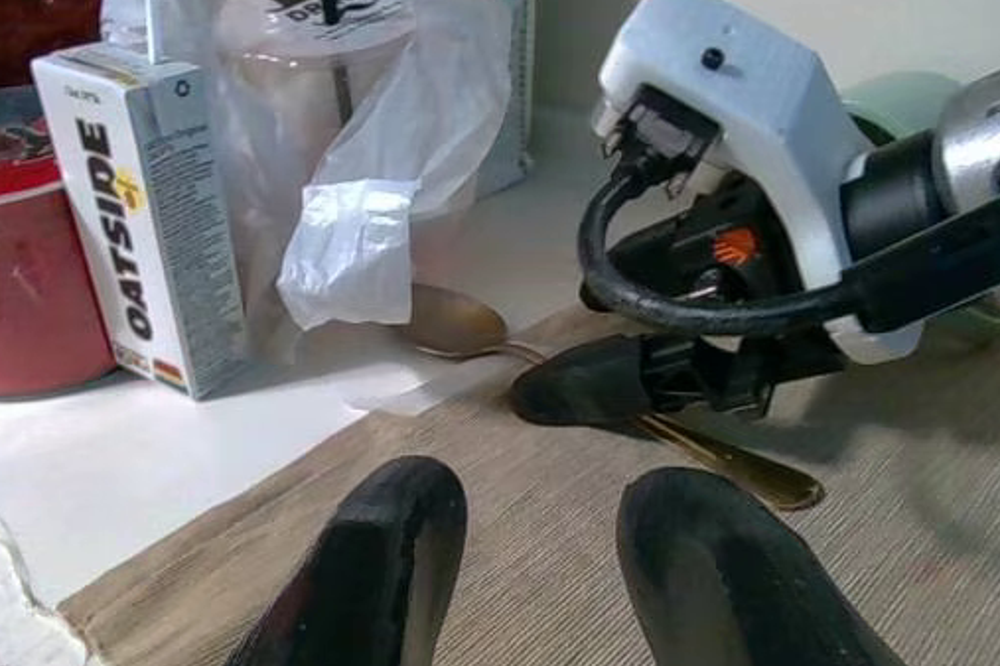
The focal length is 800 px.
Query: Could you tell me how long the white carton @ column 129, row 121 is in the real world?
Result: It comes to about 4.9 in.
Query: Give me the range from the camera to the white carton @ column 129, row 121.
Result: The camera is 9.4 in from the white carton @ column 129, row 121.
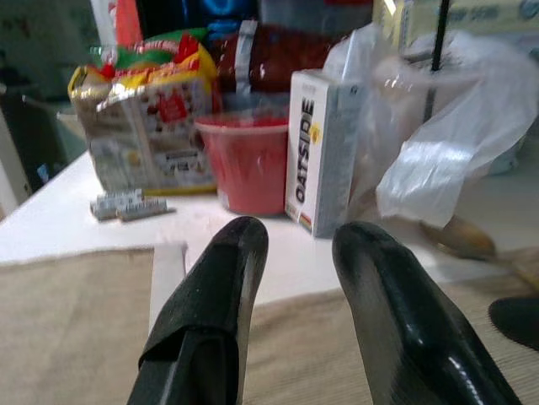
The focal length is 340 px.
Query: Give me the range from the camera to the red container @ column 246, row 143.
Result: The camera is 10.9 in from the red container @ column 246, row 143.
